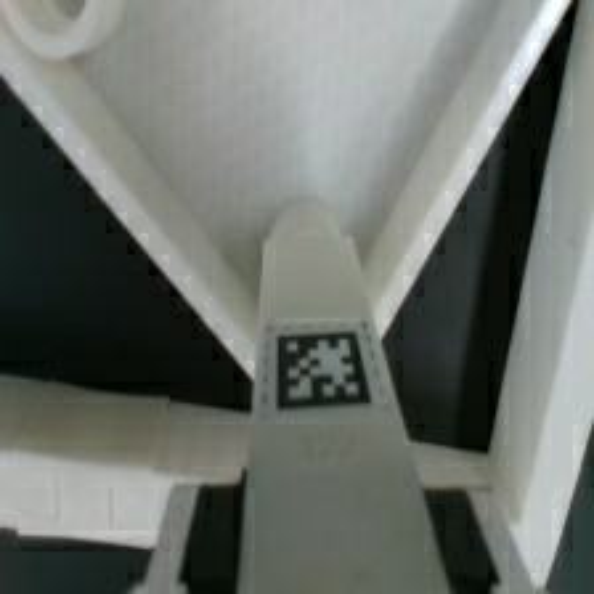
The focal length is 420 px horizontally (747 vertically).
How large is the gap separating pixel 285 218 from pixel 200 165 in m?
0.035

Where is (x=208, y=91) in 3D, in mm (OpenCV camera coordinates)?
(-35, -43, 159)

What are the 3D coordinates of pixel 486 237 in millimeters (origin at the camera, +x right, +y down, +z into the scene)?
(79, -13, 180)

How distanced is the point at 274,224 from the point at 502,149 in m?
0.095

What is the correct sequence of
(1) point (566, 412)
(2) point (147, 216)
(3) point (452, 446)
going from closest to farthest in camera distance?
(2) point (147, 216)
(1) point (566, 412)
(3) point (452, 446)

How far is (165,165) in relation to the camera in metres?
0.164

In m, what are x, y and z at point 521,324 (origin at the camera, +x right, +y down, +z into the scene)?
(0.096, 0.008, 0.184)

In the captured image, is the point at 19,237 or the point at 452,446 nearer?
the point at 19,237

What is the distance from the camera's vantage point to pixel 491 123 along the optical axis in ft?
0.472

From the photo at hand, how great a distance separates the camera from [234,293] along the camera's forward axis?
6.49 inches

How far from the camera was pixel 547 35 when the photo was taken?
0.462 feet

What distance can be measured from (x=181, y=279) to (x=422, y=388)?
0.112 meters

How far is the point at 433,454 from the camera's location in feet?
0.644

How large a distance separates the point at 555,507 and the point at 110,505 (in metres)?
0.180

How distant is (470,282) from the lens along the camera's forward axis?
18.4 centimetres

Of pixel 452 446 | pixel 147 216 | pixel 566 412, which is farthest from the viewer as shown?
pixel 452 446

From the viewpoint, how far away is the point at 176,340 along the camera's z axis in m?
0.181

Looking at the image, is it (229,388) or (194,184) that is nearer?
(194,184)

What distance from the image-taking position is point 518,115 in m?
0.169

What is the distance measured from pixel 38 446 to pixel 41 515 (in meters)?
0.015

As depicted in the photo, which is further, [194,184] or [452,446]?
[452,446]

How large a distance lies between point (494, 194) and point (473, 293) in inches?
1.00

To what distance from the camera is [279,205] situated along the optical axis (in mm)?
170
